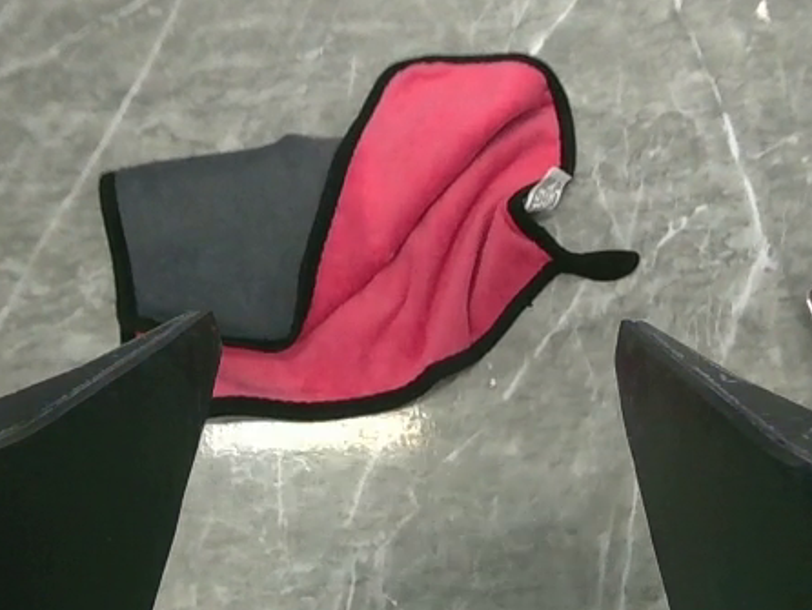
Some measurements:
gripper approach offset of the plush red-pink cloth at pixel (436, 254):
0.168 meters
